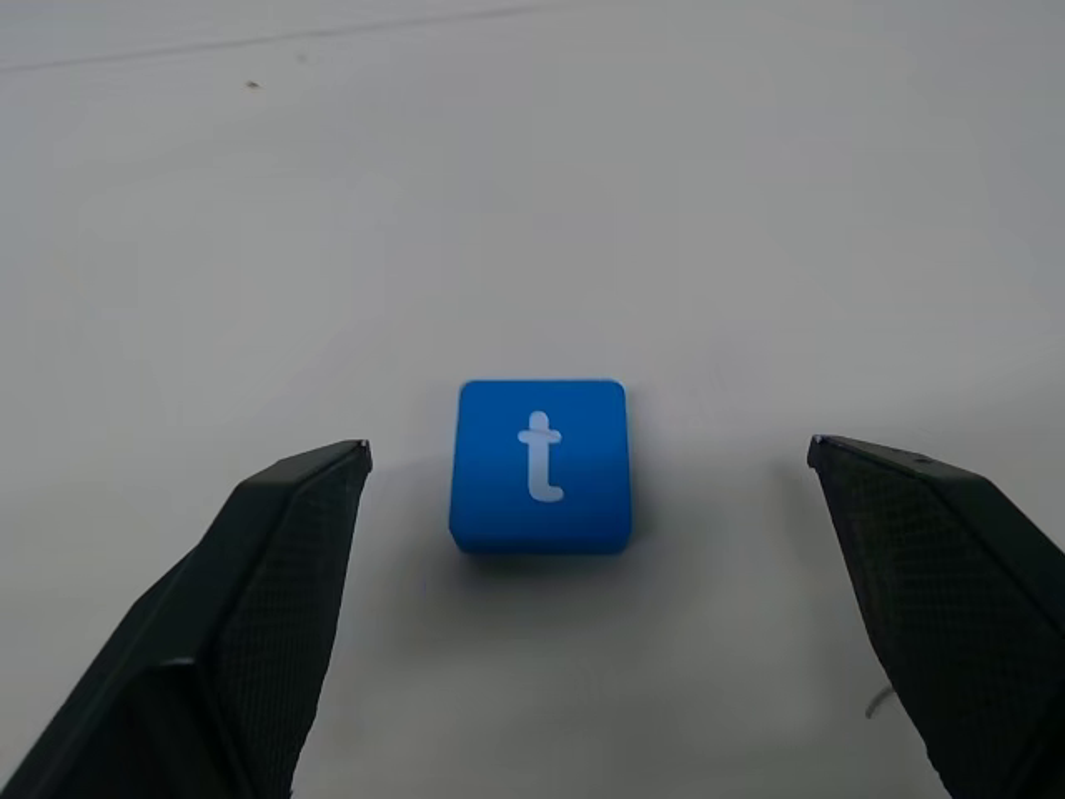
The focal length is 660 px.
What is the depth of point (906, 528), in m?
0.079
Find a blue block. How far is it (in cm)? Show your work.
Position in the image: (541, 486)
Opposite edges: (455, 466), (628, 466)
Size in pixels = 628 − 455 = 173 px
Actual size ≈ 3.2 cm
Depth = focal length × actual size / size in pixels = 660 × 3.2 / 173 = 12.2 cm
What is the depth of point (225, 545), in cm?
6.6
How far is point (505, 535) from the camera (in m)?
0.115
